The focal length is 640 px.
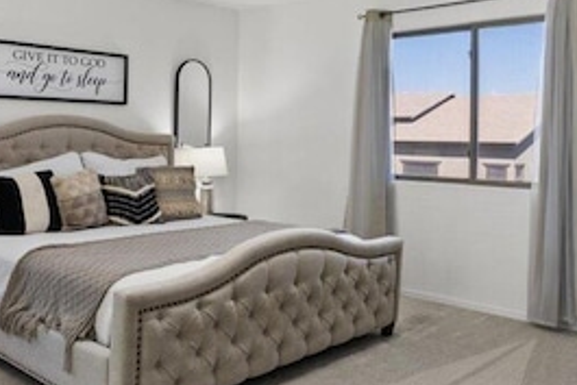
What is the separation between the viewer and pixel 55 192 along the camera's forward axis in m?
3.93

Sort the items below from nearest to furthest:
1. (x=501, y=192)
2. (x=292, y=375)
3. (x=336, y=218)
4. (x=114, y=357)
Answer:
(x=114, y=357), (x=292, y=375), (x=501, y=192), (x=336, y=218)

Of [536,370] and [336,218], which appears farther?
[336,218]

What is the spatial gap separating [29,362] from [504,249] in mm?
3293

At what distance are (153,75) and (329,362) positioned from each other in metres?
2.91

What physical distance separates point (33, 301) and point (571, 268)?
330cm

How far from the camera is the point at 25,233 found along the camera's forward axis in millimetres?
3695

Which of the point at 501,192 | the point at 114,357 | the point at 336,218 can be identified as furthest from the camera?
the point at 336,218

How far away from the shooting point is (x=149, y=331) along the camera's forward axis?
2594 mm

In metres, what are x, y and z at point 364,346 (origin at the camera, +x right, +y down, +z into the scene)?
(0.42, 0.89, 3.95)

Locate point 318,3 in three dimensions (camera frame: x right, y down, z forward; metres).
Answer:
(0.24, -1.68, 5.61)

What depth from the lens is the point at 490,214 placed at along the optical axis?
4861mm

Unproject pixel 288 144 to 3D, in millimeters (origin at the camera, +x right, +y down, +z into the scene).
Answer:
(-29, -454, 5913)

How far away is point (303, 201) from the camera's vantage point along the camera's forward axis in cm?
586

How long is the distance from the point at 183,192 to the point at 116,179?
0.54 m

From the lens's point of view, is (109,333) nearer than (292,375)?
Yes

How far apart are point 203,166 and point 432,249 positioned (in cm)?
192

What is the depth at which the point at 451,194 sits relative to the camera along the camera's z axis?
503cm

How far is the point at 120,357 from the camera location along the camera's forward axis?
254 cm

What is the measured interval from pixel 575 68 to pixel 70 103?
351 centimetres

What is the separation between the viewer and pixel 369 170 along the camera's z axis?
520cm

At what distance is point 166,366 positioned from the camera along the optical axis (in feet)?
8.82
